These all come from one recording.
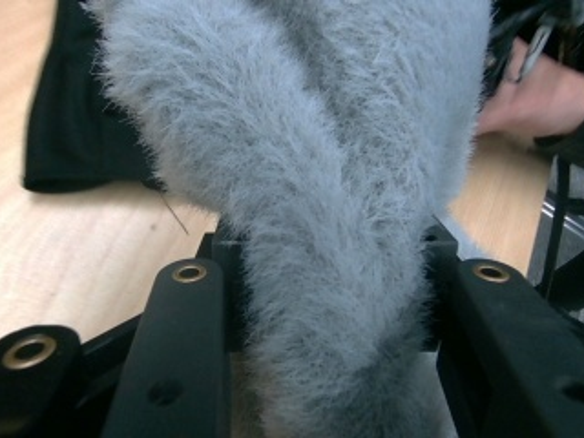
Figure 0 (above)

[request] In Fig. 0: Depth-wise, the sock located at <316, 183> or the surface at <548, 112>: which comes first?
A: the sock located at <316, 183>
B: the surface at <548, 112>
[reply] A: the sock located at <316, 183>
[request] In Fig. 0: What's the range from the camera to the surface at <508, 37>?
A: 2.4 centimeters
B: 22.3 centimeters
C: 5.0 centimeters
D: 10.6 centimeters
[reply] B: 22.3 centimeters
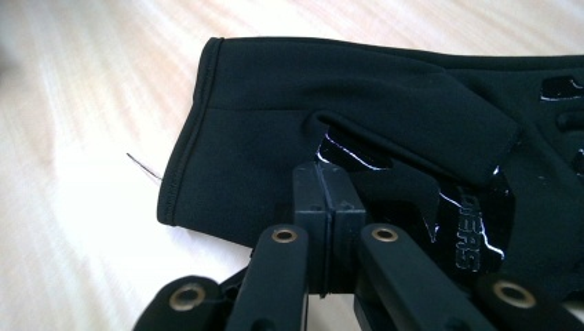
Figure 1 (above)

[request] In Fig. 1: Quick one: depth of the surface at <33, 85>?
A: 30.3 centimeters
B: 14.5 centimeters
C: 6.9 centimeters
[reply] B: 14.5 centimeters
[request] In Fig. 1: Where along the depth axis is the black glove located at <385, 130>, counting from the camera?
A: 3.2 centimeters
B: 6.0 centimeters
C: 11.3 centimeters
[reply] C: 11.3 centimeters
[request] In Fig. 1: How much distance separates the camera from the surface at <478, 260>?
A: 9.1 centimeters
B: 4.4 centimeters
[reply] A: 9.1 centimeters
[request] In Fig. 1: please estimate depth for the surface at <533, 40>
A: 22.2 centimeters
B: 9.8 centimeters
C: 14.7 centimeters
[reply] C: 14.7 centimeters
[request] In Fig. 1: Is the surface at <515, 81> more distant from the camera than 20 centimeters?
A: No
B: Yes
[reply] A: No
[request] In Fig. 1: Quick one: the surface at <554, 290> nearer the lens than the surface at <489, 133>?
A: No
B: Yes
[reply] B: Yes
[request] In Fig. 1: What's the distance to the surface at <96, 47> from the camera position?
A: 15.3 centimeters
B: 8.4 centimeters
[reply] A: 15.3 centimeters
